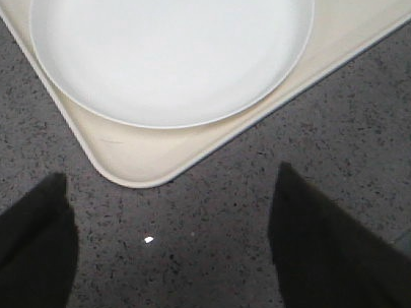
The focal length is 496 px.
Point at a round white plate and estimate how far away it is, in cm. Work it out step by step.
Position in the image: (172, 11)
Endpoints: (30, 13), (313, 13)
Apparent size = 313 - 30 = 283 px
Real size: about 18.1 cm
Distance = focal length * real size / apparent size = 496 * 18.1 / 283 = 31.7 cm
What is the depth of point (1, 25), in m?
0.346
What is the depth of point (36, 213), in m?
0.093
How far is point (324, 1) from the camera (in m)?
0.334
